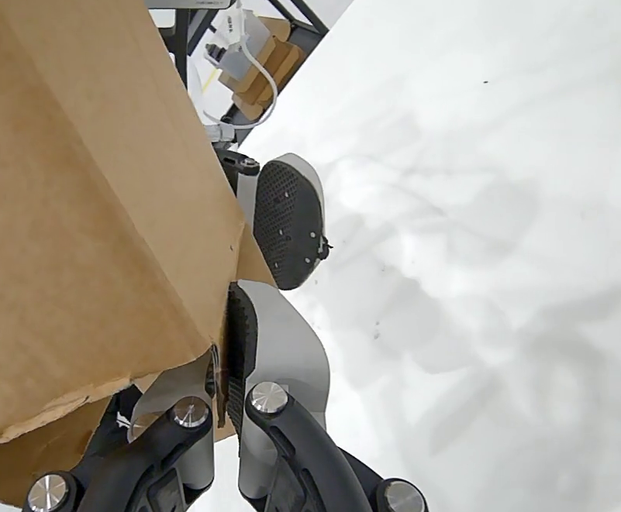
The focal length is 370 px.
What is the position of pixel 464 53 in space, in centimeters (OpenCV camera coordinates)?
(12.1, -16.3, 33.2)

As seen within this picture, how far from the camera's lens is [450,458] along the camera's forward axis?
202 mm

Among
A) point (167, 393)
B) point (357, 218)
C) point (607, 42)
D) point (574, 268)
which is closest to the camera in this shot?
point (167, 393)

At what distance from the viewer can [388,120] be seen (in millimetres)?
362

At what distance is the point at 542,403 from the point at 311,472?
168 millimetres

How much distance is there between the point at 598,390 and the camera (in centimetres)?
17.6

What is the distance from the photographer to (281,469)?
0.243ft

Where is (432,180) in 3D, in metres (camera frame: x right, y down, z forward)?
(0.088, -0.055, 0.298)

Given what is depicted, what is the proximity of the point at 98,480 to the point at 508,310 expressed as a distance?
0.218 meters

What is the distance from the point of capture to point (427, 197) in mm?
294

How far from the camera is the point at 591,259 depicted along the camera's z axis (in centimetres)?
20.4

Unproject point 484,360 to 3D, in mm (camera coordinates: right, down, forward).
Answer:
(96, 58, 216)

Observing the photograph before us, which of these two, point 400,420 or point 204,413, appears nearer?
point 204,413

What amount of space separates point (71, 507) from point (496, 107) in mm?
324

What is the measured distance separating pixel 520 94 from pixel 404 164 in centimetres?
8.8

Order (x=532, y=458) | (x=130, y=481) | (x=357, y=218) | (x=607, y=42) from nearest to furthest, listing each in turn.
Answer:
(x=130, y=481)
(x=532, y=458)
(x=607, y=42)
(x=357, y=218)

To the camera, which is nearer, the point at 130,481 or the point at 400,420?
the point at 130,481

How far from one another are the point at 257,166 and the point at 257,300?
8.4cm

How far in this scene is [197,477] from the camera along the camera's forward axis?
0.256ft

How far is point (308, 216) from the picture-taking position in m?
0.155

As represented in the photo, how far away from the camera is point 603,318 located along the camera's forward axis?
18.9cm

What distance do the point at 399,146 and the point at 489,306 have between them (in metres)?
0.167
